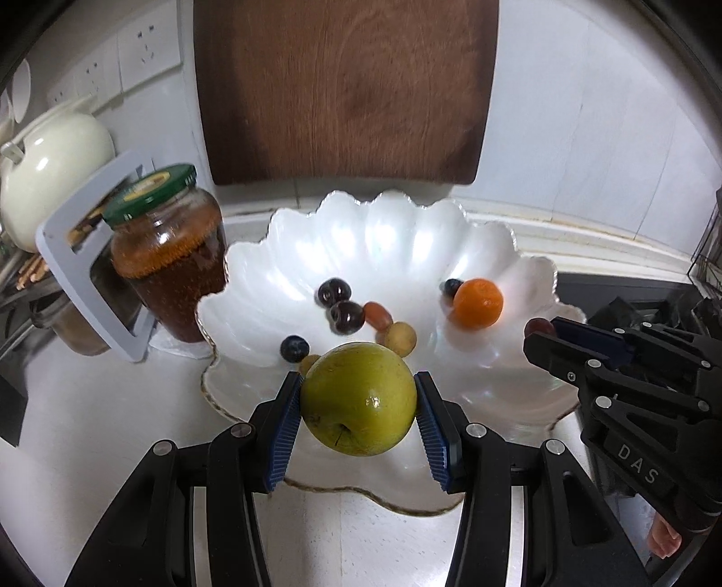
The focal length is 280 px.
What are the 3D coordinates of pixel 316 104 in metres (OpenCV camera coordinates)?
(-0.036, -0.174, 0.191)

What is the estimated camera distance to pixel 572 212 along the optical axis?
0.296 metres

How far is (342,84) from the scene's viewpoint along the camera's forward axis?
0.178m

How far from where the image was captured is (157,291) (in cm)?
16.9

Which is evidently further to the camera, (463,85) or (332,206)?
(332,206)

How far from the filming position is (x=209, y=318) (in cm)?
16.6

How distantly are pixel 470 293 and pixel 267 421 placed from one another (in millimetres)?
193

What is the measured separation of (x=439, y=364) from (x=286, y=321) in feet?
0.432

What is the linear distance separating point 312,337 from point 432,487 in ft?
0.489

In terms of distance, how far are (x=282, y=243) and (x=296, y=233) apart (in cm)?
1.7

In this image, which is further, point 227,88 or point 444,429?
point 227,88

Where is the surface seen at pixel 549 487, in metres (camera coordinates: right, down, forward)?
(0.047, 0.044, 0.045)

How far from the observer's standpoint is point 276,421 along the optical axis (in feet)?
0.257

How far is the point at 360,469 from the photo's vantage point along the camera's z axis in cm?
13.1

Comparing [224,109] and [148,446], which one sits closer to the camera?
[148,446]

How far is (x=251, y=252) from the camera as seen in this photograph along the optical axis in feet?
0.716

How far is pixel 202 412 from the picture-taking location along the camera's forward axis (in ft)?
0.613

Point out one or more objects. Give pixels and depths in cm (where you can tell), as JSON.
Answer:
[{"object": "grey rack", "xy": [85, 270]}, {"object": "white scalloped bowl", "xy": [392, 244], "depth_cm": 29.0}, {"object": "dark red oval fruit", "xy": [538, 325], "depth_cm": 13.4}, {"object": "cream teapot", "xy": [49, 176]}, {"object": "green-lidded jar", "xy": [166, 252], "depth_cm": 15.6}, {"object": "green apple", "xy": [358, 399], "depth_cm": 9.0}]
